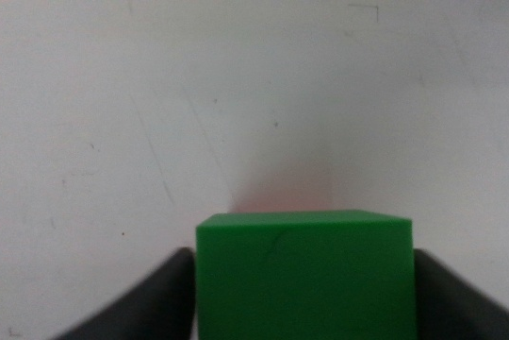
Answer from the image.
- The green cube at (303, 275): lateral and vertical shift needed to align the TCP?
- The offset is 0.0 inches right and 0.4 inches up.
